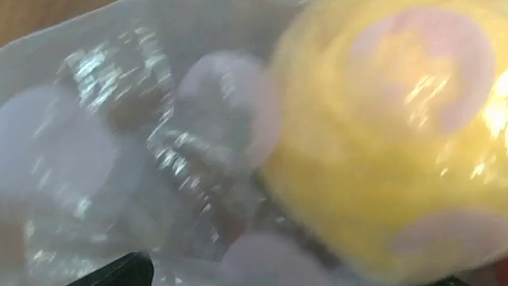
fingertips to the yellow plastic fruit (mm): 80
